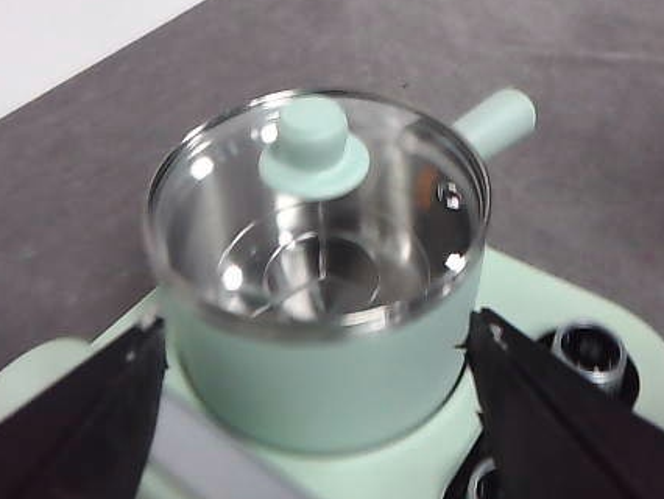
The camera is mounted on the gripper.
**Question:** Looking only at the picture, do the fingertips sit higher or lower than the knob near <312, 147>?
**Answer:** lower

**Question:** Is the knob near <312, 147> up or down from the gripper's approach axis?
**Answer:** down

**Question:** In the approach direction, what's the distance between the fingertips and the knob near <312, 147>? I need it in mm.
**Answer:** 174

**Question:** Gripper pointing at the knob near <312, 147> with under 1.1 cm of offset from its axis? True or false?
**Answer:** false

